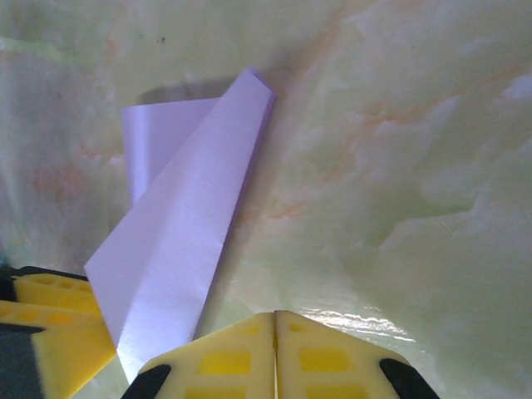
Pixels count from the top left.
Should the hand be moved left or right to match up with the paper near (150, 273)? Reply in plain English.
The paper near (150, 273)? left.
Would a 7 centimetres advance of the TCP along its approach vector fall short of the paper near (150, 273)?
Nope
